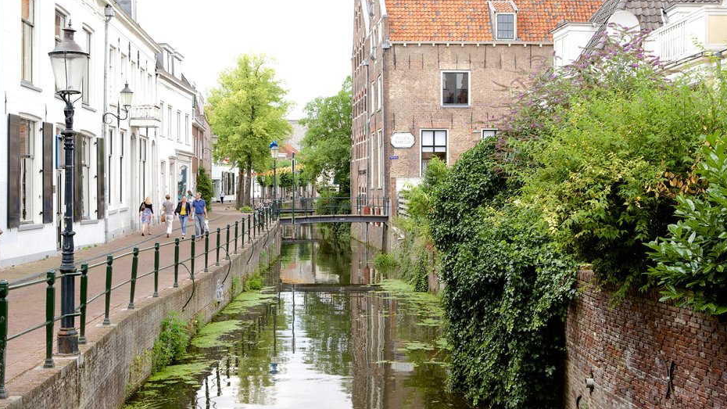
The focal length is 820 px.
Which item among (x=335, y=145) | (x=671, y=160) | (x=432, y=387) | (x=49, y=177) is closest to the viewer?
(x=671, y=160)

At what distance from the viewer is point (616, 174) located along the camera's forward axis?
20.5ft

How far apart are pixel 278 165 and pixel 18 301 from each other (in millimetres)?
56106

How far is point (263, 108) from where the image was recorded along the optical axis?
161 ft

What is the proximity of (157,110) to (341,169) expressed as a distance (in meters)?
31.4

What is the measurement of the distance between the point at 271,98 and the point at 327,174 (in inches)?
596

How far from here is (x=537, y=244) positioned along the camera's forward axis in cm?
936

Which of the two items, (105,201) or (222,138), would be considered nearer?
(105,201)

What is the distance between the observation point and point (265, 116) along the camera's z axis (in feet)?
161

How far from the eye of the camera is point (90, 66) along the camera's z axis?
844 inches

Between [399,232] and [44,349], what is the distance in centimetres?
1899

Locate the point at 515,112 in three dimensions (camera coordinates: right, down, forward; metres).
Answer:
(2.31, -1.40, 12.35)

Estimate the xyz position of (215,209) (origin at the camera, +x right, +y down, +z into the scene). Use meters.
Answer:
(-9.47, 0.35, 52.14)

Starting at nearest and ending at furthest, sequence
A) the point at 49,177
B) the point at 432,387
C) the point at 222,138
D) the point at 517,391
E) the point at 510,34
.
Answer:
the point at 517,391 < the point at 432,387 < the point at 49,177 < the point at 510,34 < the point at 222,138

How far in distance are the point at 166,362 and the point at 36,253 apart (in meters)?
6.76

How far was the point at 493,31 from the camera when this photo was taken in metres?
31.5

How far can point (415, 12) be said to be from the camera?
106ft

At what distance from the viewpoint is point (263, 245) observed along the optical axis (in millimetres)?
25243

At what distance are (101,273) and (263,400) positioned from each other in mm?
6166

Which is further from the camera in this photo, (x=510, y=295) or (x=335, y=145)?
(x=335, y=145)

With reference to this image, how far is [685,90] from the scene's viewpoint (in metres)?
6.44

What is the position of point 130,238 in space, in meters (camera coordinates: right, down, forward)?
(-7.02, 1.01, 24.63)

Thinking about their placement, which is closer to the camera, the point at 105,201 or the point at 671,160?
the point at 671,160
